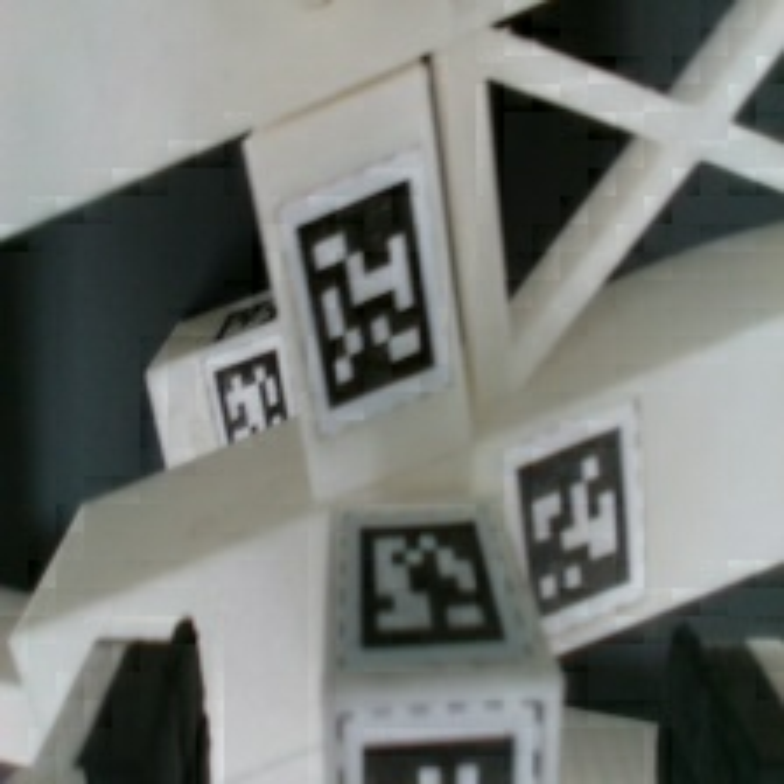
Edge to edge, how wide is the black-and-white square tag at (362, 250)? about 2.7 centimetres
